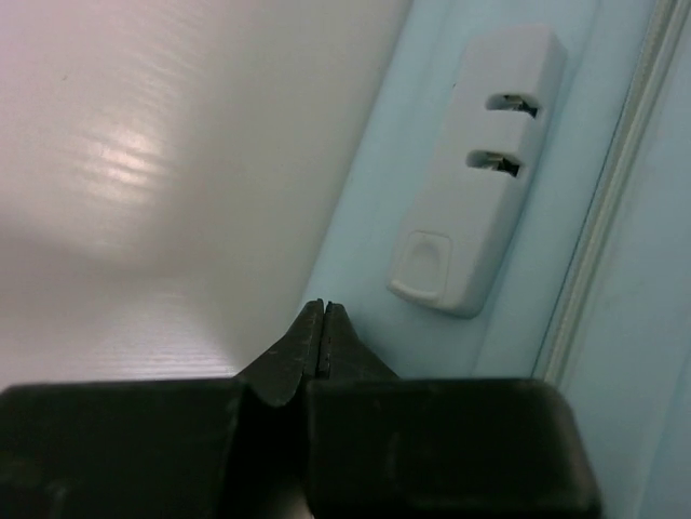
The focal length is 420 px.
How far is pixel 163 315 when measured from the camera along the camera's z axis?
15.7cm

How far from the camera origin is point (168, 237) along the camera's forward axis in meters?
0.152

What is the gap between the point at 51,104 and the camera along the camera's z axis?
123 mm

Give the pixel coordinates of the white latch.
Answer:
(475, 173)

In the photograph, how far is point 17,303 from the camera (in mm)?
128

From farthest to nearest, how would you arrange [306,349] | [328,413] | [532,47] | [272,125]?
[272,125], [532,47], [306,349], [328,413]

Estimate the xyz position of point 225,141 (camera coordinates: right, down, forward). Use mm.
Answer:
(-47, -45, 158)

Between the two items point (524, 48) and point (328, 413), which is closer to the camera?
point (328, 413)

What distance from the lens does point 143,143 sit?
0.140 m

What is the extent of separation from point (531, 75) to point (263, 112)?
97 mm

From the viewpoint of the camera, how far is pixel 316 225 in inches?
7.60

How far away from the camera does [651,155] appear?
11.2 cm

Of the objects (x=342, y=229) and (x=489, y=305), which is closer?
(x=489, y=305)

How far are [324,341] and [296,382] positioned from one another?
2.6 centimetres

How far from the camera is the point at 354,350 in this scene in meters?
0.098

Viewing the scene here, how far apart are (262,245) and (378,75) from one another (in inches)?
3.69

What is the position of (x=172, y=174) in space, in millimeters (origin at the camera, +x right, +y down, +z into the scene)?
(-63, -30, 149)

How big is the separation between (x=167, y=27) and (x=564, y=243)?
5.65 inches
